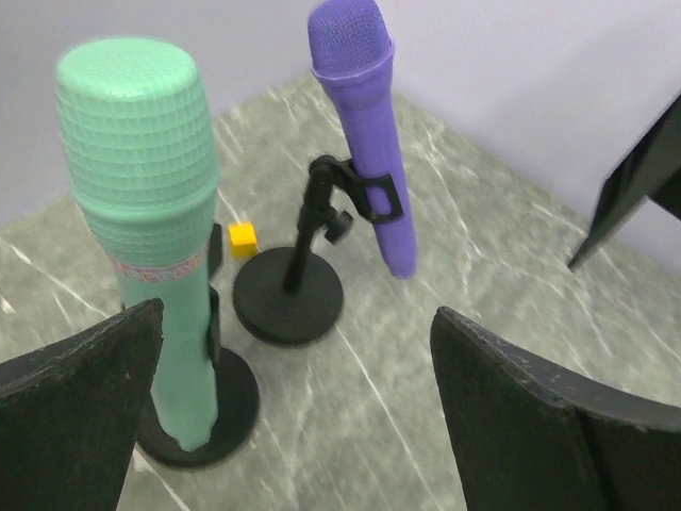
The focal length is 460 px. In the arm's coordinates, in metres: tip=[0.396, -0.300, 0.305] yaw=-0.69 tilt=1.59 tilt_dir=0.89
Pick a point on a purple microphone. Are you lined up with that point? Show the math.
Purple microphone: pixel (365, 128)
Going straight down, the gripper lands at: (256, 507)
Gap right in the image ≈ 0.042 m
Gap up in the image ≈ 0.167 m
Image right, in the arm's axes = (cos(yaw), sin(yaw)) = (cos(-0.69), sin(-0.69)) = (0.771, -0.637)
Image up, in the arm's axes = (-sin(yaw), cos(yaw)) = (0.637, 0.771)
Move = gap right × image right + gap up × image up = 0.042 × (0.771, -0.637) + 0.167 × (0.637, 0.771) = (0.139, 0.102) m
Target = tip + move = (0.396, -0.300) + (0.139, 0.102) = (0.535, -0.198) m
Distance to move = √(0.139² + 0.102²) = 0.172 m
Lined up (within 0.02 m)? 0.172 ≥ 0.02, so no
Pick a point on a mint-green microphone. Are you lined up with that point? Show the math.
Mint-green microphone: pixel (144, 203)
Going straight down, the gripper lands at: (256, 507)
Gap right in the image ≈ -0.047 m
Gap up in the image ≈ 0.013 m
Image right, in the arm's axes = (cos(yaw), sin(yaw)) = (cos(-0.69), sin(-0.69)) = (0.771, -0.637)
Image up, in the arm's axes = (-sin(yaw), cos(yaw)) = (0.637, 0.771)
Move = gap right × image right + gap up × image up = -0.047 × (0.771, -0.637) + 0.013 × (0.637, 0.771) = (-0.028, 0.040) m
Target = tip + move = (0.396, -0.300) + (-0.028, 0.040) = (0.368, -0.260) m
Distance to move = √((-0.028)² + 0.040²) = 0.049 m
Lined up (within 0.02 m)? 0.049 ≥ 0.02, so no
